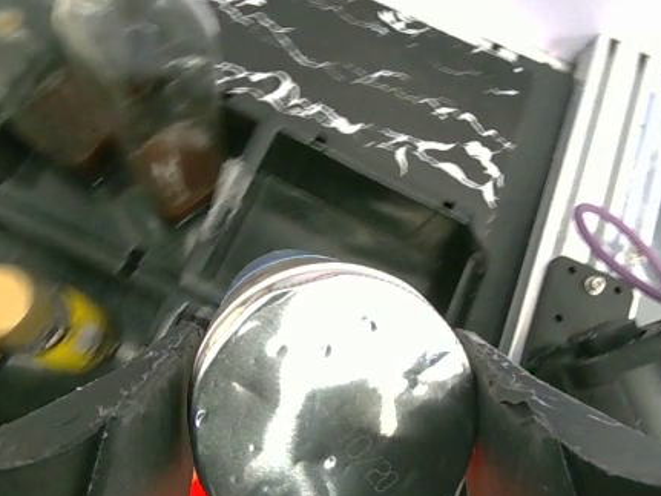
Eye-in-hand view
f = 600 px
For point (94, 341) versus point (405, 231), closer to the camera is point (94, 341).
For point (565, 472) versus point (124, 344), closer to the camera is point (565, 472).
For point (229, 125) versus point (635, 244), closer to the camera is point (229, 125).
